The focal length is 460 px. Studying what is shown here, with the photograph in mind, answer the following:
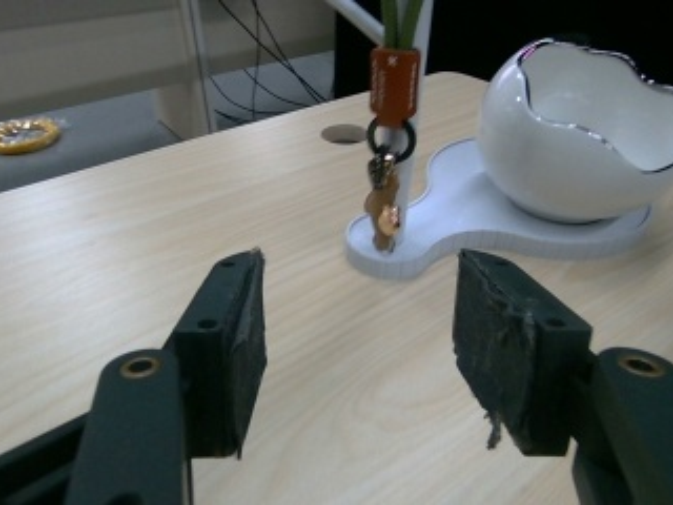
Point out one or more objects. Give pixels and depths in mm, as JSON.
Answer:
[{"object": "orange tag", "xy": [394, 87], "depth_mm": 232}, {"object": "keys", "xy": [383, 196], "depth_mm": 267}]

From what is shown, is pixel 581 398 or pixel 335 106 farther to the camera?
pixel 335 106

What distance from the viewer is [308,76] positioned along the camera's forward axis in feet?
6.118

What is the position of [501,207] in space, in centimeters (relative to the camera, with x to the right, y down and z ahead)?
(12.1, -3.3, 33.7)

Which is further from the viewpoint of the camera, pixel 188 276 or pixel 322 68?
pixel 322 68

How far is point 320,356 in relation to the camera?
24.7 cm

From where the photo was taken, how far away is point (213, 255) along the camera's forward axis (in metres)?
0.314

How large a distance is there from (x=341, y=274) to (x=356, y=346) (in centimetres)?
6.0

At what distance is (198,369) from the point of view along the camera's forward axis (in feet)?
0.238

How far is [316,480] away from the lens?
194 millimetres

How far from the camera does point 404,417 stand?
0.717 feet

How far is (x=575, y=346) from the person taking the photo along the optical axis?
7.2cm

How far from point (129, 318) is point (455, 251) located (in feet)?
0.703

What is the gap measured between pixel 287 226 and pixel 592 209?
205 mm

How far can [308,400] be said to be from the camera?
225 millimetres

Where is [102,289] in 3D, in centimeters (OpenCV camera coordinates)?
(-14.9, 2.3, 28.6)

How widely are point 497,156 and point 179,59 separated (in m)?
1.501

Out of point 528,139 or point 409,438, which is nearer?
point 409,438
